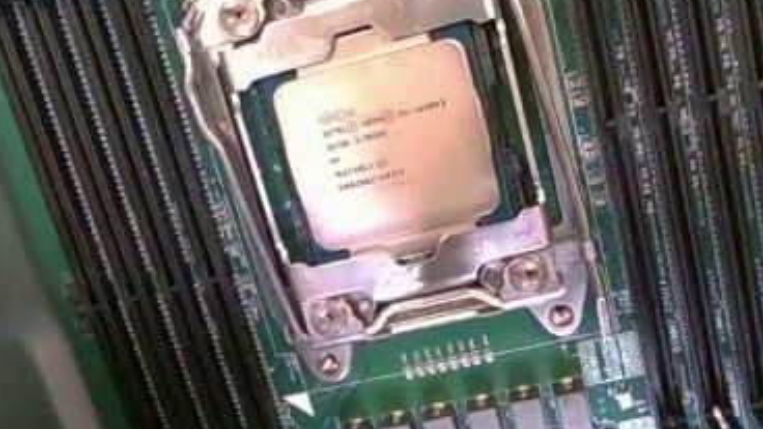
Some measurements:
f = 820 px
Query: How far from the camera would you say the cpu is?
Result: I'd say 17.5 centimeters.
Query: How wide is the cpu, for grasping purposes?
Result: It measures about 4.3 centimeters.
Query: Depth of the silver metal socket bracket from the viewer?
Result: About 18.9 centimeters.
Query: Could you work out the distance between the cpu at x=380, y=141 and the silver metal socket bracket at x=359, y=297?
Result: About 3.7 centimeters.
